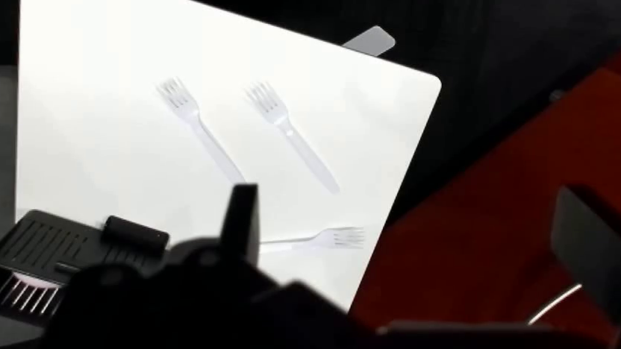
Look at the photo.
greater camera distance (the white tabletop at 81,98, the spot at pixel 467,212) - The spot at pixel 467,212.
